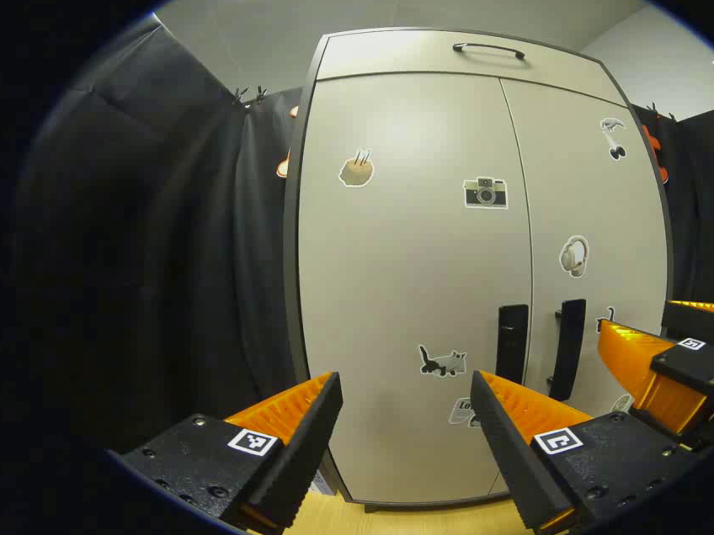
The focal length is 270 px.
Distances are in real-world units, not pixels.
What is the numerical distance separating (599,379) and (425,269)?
12.40 inches

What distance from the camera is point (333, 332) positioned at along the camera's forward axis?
10.95 inches

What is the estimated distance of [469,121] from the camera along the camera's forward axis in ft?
0.810

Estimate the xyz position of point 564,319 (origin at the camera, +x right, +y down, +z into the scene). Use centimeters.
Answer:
(20.0, 6.2, 20.3)

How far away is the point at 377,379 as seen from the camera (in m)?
0.273

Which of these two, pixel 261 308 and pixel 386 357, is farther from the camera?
pixel 261 308

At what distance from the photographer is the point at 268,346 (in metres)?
0.737

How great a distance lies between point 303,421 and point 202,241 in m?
0.684

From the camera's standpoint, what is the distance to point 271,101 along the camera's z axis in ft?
2.384

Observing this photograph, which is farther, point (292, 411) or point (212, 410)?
point (212, 410)

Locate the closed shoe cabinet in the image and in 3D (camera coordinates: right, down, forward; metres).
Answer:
(407, 287), at (0.049, 0.023, 0.264)

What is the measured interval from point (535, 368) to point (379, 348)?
18.6cm

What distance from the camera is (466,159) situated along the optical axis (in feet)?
0.819

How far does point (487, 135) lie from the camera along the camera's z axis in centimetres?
24.4

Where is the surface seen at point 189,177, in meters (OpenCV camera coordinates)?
(-0.456, -0.256, 0.572)

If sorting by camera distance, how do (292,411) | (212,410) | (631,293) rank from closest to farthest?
1. (292,411)
2. (631,293)
3. (212,410)

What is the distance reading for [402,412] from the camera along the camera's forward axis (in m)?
0.271

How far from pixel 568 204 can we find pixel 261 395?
947mm
